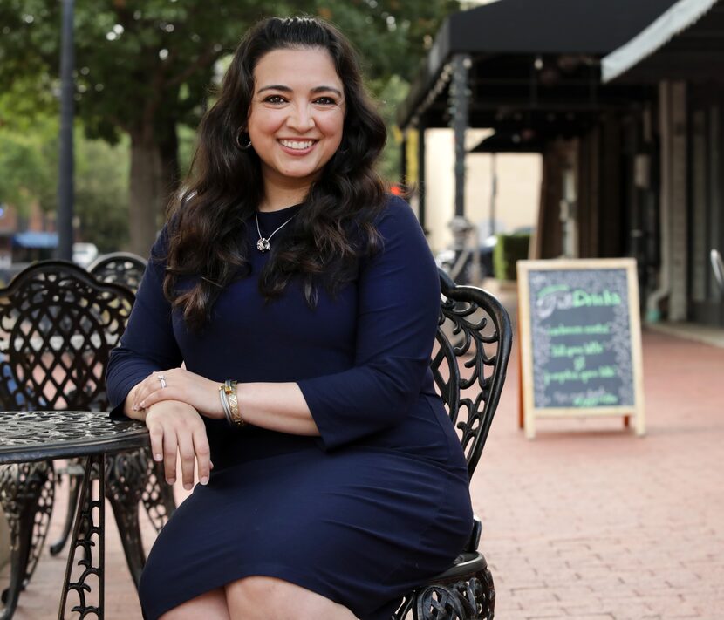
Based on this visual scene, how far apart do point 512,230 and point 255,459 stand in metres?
48.9

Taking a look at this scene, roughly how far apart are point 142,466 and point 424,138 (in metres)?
16.7

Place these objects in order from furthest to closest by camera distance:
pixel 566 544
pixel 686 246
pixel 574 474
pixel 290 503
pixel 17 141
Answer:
1. pixel 17 141
2. pixel 686 246
3. pixel 574 474
4. pixel 566 544
5. pixel 290 503

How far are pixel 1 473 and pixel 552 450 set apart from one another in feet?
13.4

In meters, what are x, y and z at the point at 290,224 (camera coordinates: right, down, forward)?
(-0.16, -0.19, 2.77)

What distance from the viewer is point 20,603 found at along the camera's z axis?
4.36 meters

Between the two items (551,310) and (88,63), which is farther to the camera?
(88,63)

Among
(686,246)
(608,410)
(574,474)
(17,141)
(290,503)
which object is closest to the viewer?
(290,503)

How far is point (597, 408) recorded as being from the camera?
7.87 meters

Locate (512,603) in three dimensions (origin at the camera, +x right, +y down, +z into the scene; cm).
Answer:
(53, 104, 429)

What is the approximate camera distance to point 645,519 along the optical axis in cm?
552

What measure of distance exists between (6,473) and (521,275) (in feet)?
14.6

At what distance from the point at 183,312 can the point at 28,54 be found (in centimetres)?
1875

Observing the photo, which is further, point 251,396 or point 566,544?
point 566,544

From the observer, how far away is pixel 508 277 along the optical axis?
31469 mm

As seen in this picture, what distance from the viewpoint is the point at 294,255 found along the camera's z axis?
8.64 ft

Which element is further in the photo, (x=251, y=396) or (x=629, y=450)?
(x=629, y=450)

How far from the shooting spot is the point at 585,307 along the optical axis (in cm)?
800

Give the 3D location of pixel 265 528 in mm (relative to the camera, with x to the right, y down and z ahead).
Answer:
(-186, 421, 2352)

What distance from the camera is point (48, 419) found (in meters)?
2.93

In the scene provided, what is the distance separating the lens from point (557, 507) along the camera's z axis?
5.83 metres

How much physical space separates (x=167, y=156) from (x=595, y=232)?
327 inches

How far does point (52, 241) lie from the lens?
66.2m
